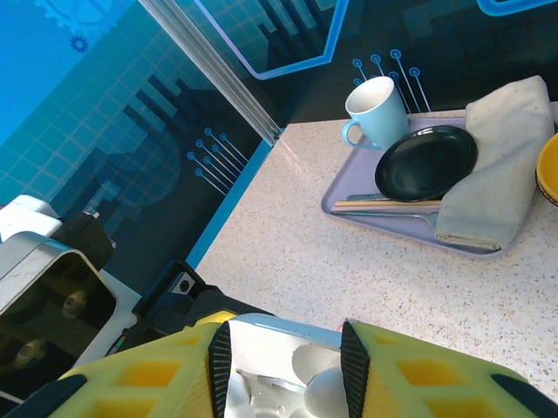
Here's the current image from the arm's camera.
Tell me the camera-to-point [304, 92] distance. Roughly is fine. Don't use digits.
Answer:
Twenty-nine inches
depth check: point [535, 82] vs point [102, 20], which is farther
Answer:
Point [102, 20]
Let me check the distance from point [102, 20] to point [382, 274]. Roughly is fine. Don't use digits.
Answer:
Twenty-seven inches
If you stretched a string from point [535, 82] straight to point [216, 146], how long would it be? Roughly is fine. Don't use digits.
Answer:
Twenty-five inches
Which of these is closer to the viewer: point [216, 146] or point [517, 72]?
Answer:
Point [517, 72]
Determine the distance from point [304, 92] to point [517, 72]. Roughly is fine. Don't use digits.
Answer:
Fifteen inches
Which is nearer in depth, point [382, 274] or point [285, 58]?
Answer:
Point [382, 274]
